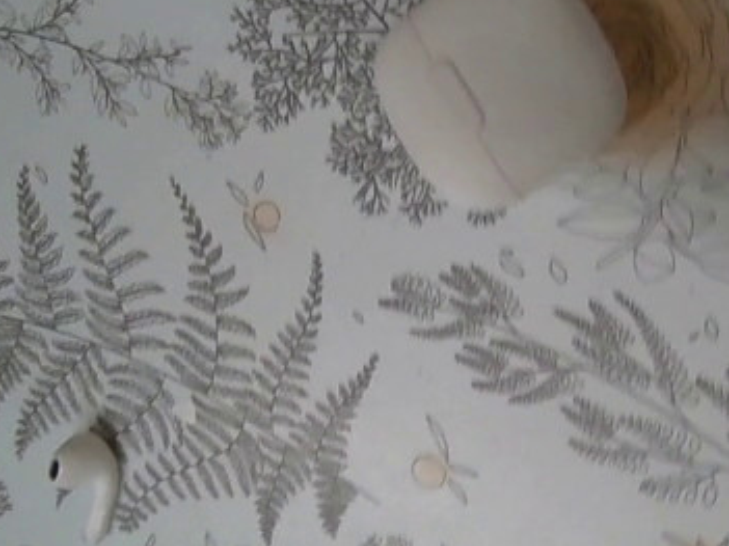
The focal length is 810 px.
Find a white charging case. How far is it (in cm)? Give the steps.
Position in the image: (501, 71)
Opposite edges: (401, 138), (596, 24)
Apparent size = sqrt((596 - 401)^2 + (138 - 24)^2) = 226 px
Real size: about 4.4 cm
Distance from the camera = focal length * real size / apparent size = 810 * 4.4 / 226 = 15.8 cm
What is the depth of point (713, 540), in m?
0.179
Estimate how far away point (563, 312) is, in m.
0.181
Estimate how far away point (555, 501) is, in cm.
18.8
